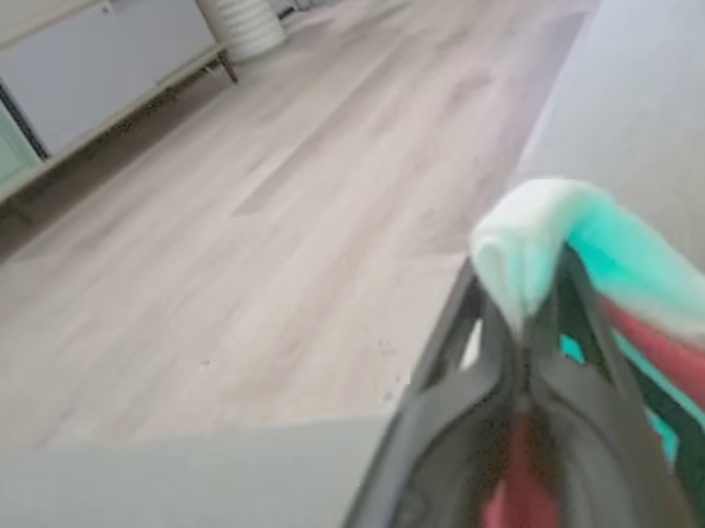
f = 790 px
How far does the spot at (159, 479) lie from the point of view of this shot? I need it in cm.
45.8
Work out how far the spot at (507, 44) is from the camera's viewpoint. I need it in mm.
2168
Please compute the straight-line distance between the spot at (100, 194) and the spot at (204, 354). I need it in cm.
127.5
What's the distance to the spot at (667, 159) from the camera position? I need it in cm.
52.3
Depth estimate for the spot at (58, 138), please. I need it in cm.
240.2
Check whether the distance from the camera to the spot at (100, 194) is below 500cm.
Yes
